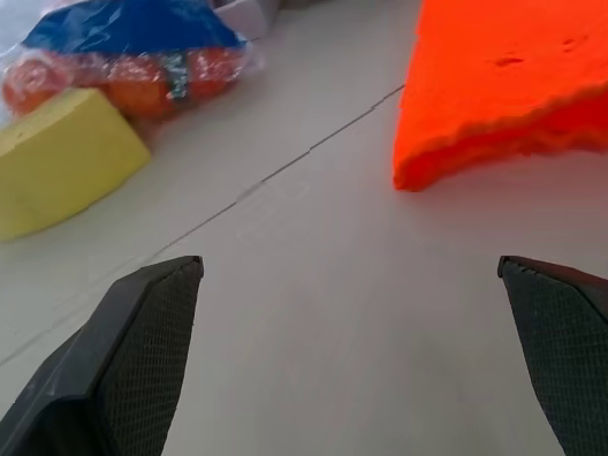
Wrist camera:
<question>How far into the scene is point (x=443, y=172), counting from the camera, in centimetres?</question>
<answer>16.6 cm.</answer>
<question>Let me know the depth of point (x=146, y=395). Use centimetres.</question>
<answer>I'd say 7.0 cm.</answer>
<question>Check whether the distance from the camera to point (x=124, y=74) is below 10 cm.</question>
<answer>No.</answer>
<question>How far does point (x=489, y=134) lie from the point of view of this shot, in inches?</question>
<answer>That's 6.1 in.</answer>
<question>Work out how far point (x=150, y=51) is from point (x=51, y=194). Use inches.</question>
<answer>That's roughly 4.1 in.</answer>
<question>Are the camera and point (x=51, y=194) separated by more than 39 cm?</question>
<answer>No.</answer>
